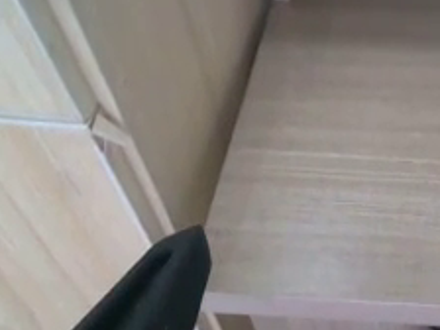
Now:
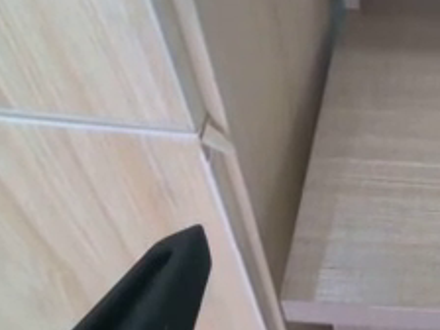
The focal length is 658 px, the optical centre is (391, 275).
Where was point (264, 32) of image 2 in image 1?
[167, 23]
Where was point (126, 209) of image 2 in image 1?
[33, 199]
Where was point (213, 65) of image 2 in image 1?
[95, 55]
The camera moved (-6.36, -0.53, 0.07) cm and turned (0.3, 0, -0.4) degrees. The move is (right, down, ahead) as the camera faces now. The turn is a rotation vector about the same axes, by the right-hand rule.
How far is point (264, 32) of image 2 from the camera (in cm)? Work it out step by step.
Same point in image 1: (167, 23)
Lens distortion: small
Without the rotation = (167, 23) rotated by (-0.3, 0, 0.4) degrees = (169, 25)
Disparity in x = 169 - 264 = -95 px
Pixels from centre = 169 - 391 = -222 px
Depth = (focal length * move right - pixels from centre * move ahead) / disparity = (658 * (-6.36) - (-222) * 0.07) / (-95) = (-4184.88 - (-15.54)) / (-95) = -4169.34 / (-95) = 43.9 cm
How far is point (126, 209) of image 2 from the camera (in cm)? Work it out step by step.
Same point in image 1: (33, 199)
Lens distortion: small
Without the rotation = (33, 199) rotated by (-0.3, 0, 0.4) degrees = (34, 200)
Disparity in x = 34 - 126 = -92 px
Pixels from centre = 34 - 391 = -357 px
Depth = (focal length * move right - pixels from centre * move ahead) / disparity = (658 * (-6.36) - (-357) * 0.07) / (-92) = (-4184.88 - (-24.99)) / (-92) = -4159.89 / (-92) = 45.2 cm
